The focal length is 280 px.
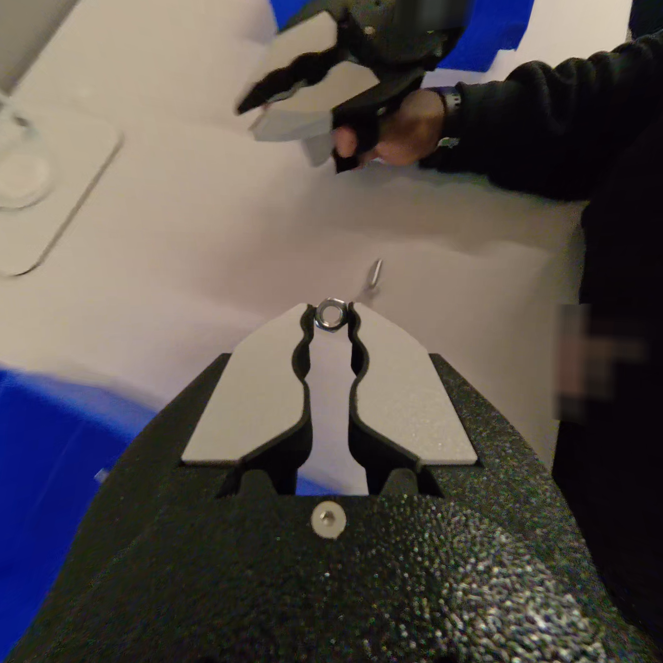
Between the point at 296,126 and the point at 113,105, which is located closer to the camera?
the point at 296,126

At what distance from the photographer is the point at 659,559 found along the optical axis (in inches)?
7.00

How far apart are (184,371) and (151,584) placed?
0.266 metres

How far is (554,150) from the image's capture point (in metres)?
0.260

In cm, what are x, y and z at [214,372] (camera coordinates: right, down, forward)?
(-3.7, 1.3, 8.8)

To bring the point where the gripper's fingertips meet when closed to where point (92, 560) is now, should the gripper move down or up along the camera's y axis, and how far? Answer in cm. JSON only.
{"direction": "down", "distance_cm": 4.9}

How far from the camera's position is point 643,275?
207 mm

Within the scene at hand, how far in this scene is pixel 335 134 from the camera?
205mm

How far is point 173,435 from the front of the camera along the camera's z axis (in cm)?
6.9

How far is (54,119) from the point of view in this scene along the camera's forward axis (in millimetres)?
365

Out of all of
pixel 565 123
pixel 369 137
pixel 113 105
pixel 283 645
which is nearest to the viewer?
pixel 283 645

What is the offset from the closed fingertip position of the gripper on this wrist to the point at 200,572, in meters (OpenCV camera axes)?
(-0.020, 0.047, -0.100)

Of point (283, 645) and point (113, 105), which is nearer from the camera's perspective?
point (283, 645)

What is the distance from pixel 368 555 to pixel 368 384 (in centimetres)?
4.4

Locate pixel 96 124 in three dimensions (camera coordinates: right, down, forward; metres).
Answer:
(-0.303, -0.267, 0.358)

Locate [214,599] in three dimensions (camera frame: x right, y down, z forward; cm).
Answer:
(-1.7, 4.0, 4.1)

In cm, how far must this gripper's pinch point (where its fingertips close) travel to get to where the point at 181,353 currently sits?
21.0

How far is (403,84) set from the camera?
0.189 metres

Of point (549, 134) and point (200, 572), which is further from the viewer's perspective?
point (549, 134)

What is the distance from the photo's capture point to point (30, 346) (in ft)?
0.971

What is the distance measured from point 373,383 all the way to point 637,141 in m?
0.336

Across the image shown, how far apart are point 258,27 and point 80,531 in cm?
56.6

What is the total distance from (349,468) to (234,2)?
2.073 feet

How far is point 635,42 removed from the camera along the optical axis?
0.763 ft

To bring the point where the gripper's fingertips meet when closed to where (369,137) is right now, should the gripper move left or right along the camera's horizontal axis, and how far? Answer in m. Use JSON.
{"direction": "right", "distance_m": 0.029}

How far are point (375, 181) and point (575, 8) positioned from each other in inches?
14.01

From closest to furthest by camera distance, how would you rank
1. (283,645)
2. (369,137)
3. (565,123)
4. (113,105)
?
(283,645) → (369,137) → (565,123) → (113,105)
